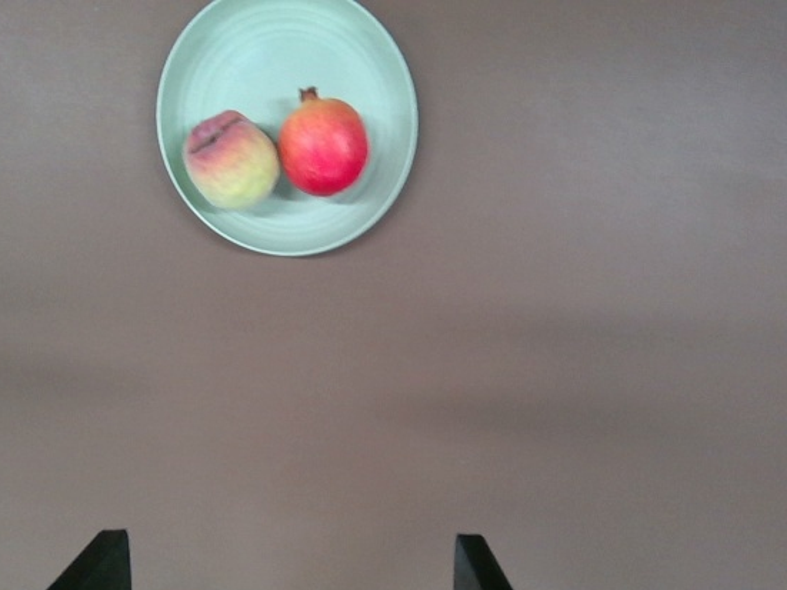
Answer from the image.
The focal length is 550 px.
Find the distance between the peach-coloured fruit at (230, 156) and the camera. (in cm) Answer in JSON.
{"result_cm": 43.5}

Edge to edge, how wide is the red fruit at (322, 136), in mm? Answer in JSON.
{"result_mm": 74}

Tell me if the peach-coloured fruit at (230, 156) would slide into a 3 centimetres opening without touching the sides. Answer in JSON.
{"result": false}

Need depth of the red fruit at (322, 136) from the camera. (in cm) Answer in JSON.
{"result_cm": 43.8}

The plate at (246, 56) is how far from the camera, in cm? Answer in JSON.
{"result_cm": 48.2}

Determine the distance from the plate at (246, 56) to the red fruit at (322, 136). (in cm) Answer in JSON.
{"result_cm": 12.0}

